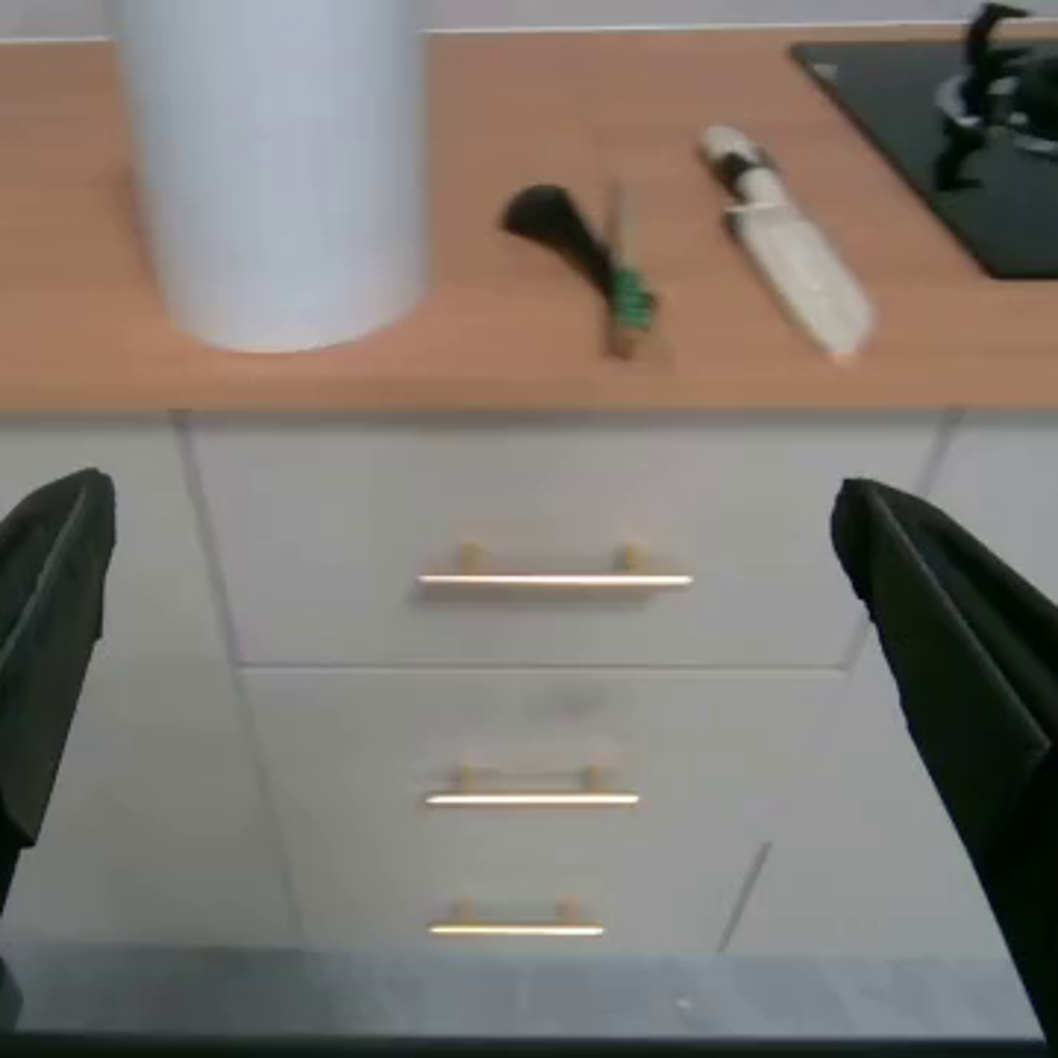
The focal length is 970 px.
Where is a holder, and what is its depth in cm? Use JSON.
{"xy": [268, 163], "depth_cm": 40.6}
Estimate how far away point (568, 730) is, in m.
0.687
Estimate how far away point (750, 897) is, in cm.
88.0
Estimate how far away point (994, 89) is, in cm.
69.7
